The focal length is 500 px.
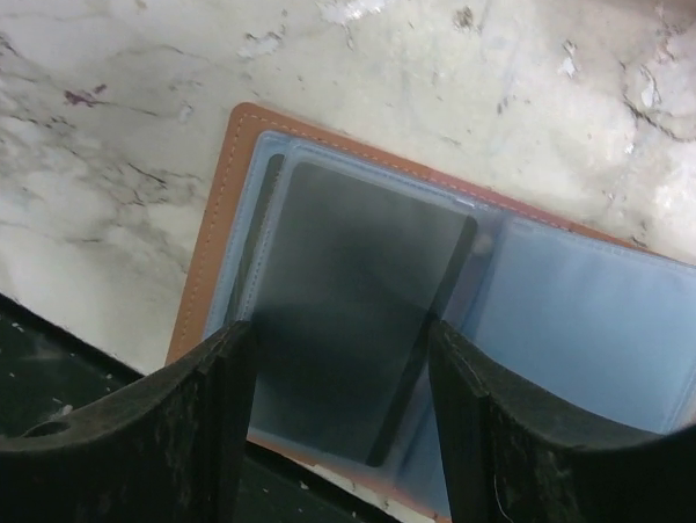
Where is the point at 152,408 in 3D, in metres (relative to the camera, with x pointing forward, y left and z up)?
(0.082, 0.032, -0.024)

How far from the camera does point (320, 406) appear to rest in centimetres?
16.2

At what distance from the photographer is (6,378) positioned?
18.3 centimetres

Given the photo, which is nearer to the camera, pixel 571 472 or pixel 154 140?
pixel 571 472

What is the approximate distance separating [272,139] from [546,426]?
0.110 m

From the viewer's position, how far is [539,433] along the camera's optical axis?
65 millimetres

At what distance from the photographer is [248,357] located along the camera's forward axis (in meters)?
0.137

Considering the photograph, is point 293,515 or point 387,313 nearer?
point 387,313

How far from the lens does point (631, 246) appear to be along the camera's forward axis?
14.1cm

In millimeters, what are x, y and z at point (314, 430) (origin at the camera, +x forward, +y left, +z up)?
(165, 11, -56)

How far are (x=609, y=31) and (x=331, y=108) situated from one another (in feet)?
0.253

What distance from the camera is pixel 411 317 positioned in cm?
15.2

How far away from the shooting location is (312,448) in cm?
16.7

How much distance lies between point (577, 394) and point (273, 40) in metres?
0.136

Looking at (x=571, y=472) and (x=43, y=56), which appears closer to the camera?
(x=571, y=472)

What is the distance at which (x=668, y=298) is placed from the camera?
0.452 feet

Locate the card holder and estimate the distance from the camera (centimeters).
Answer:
[192, 276], 16.3 centimeters

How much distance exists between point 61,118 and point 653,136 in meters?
0.175
